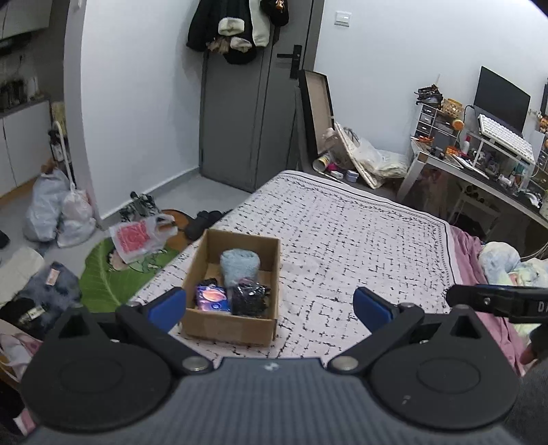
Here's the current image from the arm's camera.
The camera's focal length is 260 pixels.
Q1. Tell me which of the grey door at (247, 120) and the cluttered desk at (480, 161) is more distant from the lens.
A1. grey door

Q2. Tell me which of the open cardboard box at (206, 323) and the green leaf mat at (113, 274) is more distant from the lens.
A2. green leaf mat

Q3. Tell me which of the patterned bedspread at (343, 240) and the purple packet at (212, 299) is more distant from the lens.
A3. patterned bedspread

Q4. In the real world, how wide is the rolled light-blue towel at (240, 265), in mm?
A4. 75

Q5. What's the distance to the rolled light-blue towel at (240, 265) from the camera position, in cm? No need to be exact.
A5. 47

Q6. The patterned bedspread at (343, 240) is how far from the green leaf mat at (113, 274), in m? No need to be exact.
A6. 1.02

